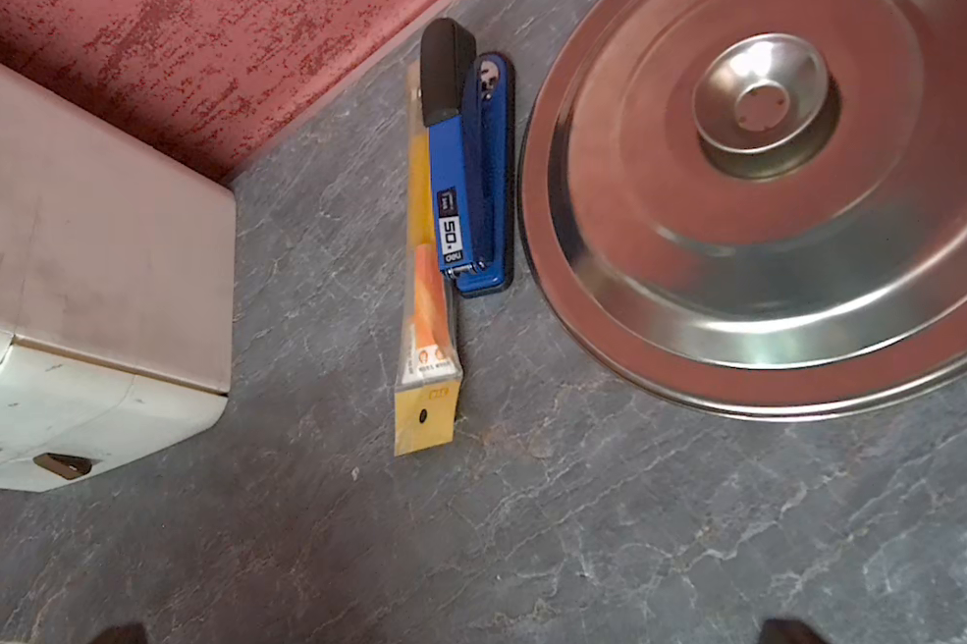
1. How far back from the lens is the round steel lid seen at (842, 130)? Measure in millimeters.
287 millimeters
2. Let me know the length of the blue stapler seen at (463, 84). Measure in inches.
6 inches
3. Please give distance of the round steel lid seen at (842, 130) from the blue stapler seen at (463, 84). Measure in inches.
8 inches
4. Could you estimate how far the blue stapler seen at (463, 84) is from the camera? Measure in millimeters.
381 millimeters
